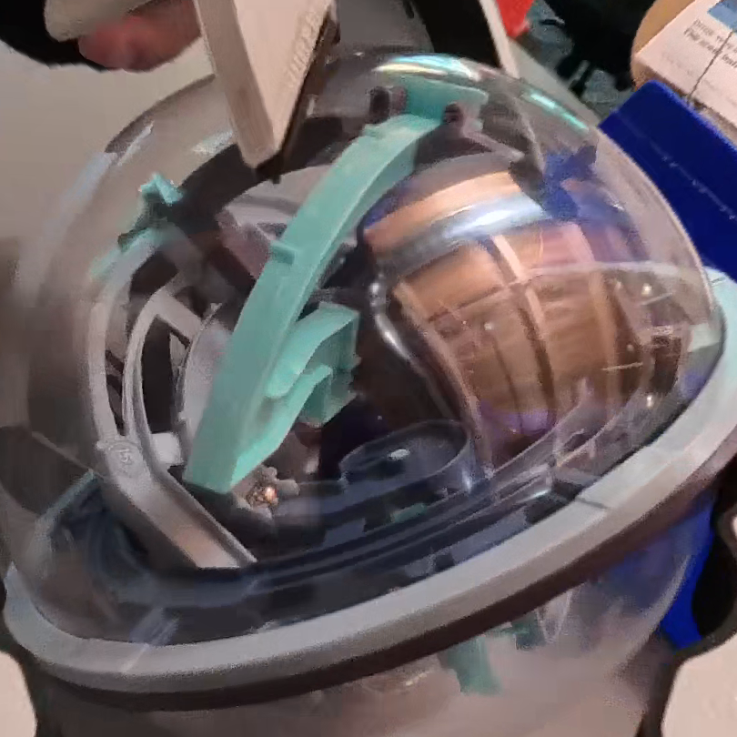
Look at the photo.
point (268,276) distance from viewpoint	11.3 cm
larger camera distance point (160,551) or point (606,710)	point (606,710)
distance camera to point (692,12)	47.0 cm
